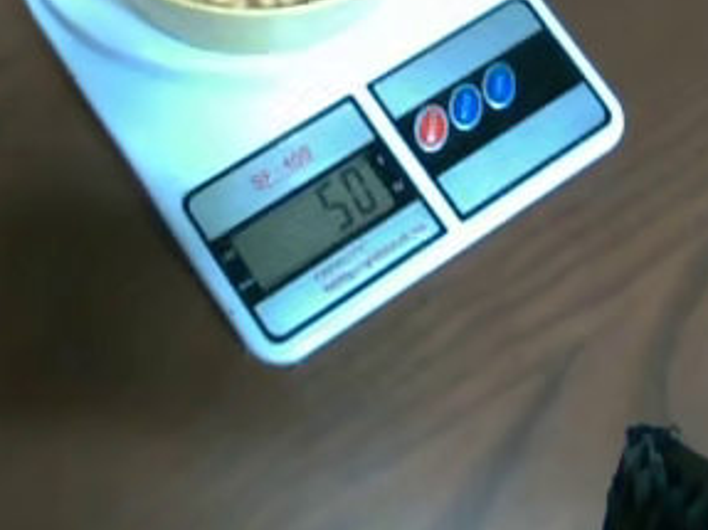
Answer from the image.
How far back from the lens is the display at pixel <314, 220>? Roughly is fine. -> Approx. 10 inches.
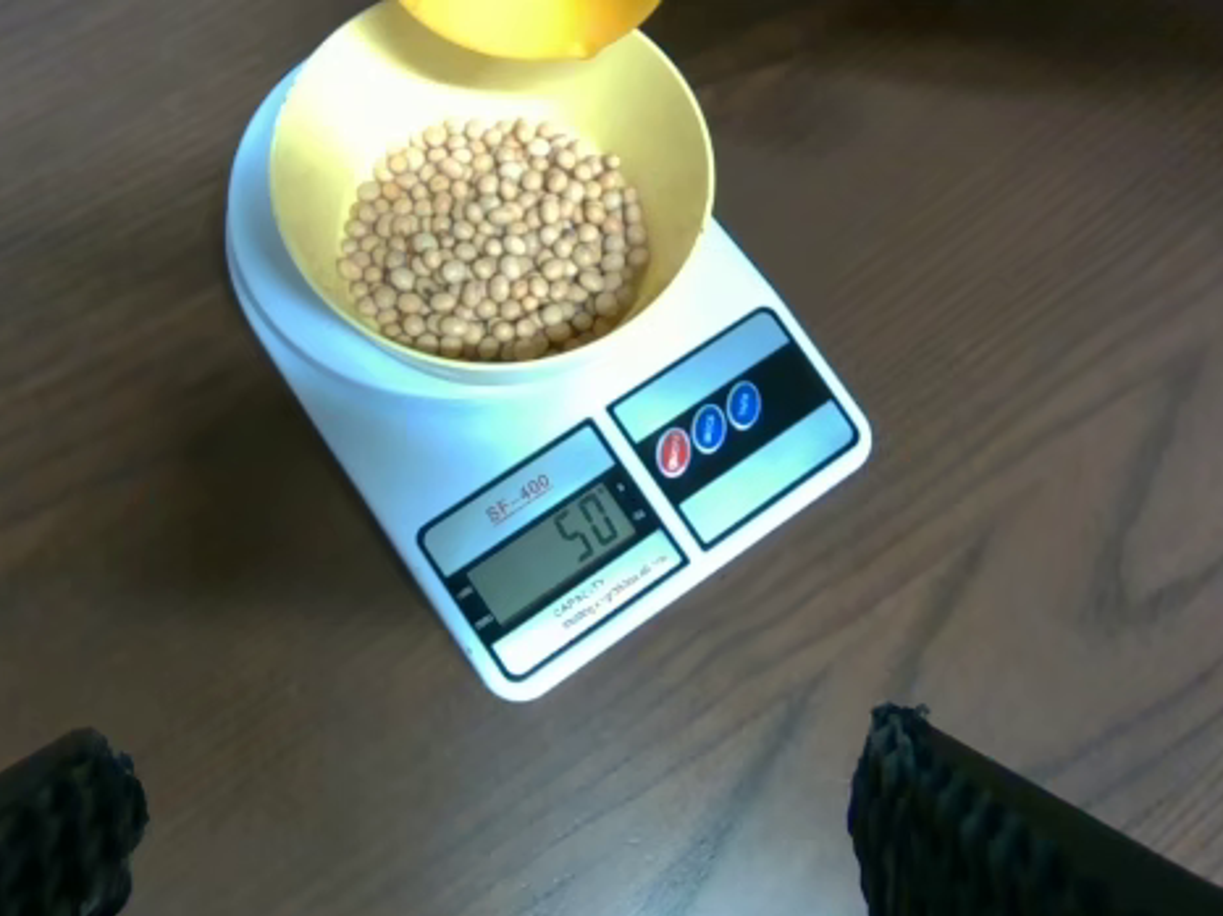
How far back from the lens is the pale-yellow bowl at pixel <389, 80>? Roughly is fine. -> Approx. 10 inches.
